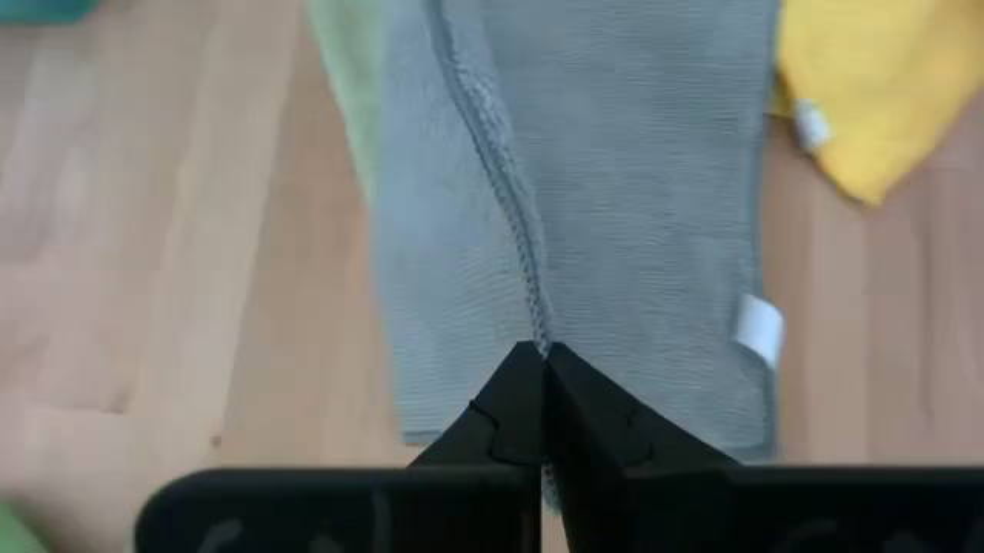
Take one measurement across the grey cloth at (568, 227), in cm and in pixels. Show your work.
Physical size ~ 17.1 cm
Edges: (377, 226), (755, 229)
Apparent size = sqrt((755 - 377)**2 + (229 - 226)**2) = 378 px
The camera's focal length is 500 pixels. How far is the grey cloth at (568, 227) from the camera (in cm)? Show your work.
Distance = focal length * physical size / apparent size = 500 * 17.1 / 378 = 22.6 cm
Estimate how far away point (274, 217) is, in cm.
24.2
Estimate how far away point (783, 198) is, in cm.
22.8
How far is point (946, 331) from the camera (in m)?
0.214
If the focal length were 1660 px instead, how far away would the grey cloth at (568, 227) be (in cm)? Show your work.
Distance = focal length * physical size / apparent size = 1660 * 17.1 / 378 = 75.1 cm
